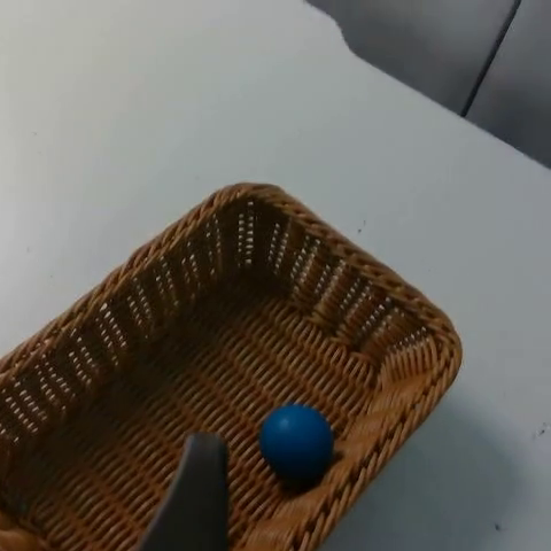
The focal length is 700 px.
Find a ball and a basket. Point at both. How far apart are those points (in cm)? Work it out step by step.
Ball: pixel (297, 441), depth ≈ 41.6 cm
Basket: pixel (195, 380), depth ≈ 48.1 cm
Difference in the image plane ≈ 6.6 cm
Depth difference = 48.1 - 41.6 = 6.5 cm
Distance = √(difference in the image plane² + depth difference²) = √(6.6² + 6.5²) = 9.3 cm
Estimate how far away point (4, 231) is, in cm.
55.0
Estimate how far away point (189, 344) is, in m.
0.495
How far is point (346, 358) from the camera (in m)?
0.492
